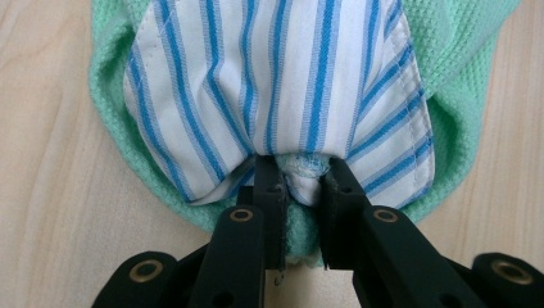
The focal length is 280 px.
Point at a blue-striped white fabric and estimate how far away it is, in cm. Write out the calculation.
Pixel: (268, 77)
Edges: (126, 103), (424, 103)
Span in pixels = 424 − 126 = 298 px
Actual span ≈ 9.1 cm
Depth = focal length × actual span / span in pixels = 280 × 9.1 / 298 = 8.6 cm
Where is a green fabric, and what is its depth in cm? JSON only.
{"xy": [454, 25], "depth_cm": 9.1}
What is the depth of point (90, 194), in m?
0.11
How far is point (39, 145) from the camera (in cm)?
10.8
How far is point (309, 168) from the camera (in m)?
0.09
